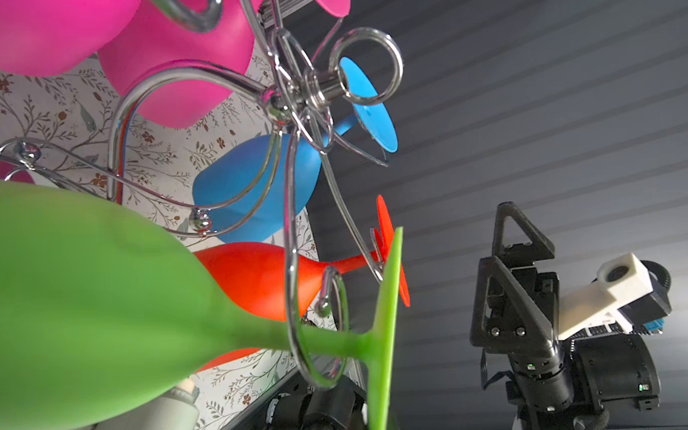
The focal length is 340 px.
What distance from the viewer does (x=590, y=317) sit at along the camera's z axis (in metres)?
0.28

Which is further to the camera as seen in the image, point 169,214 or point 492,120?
point 492,120

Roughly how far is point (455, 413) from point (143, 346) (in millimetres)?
787

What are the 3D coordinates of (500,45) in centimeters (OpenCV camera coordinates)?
(30.5, -30.5, 65.4)

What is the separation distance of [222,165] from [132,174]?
0.20m

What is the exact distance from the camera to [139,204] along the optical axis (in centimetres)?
43.8

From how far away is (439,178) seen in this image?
713 mm

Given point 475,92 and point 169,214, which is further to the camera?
point 475,92

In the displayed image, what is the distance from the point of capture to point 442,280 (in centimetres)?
72.0

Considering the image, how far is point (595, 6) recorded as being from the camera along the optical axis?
0.59 m

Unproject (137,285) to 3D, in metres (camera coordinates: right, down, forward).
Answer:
(-0.061, 0.020, 0.106)

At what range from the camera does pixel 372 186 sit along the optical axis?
30.72 inches

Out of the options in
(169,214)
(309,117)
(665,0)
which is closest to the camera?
(309,117)

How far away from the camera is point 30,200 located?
11.1cm

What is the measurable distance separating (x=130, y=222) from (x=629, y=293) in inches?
13.44

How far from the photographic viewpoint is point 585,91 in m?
0.59

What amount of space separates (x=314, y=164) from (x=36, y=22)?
0.18 m

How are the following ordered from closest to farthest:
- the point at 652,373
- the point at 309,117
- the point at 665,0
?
the point at 309,117, the point at 652,373, the point at 665,0

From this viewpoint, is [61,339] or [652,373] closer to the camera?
[61,339]

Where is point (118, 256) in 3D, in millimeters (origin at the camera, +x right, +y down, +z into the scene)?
(-67, 12, 107)

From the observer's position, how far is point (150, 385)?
0.11m

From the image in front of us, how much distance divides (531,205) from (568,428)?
1.326ft

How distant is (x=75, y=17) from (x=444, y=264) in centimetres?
67.0
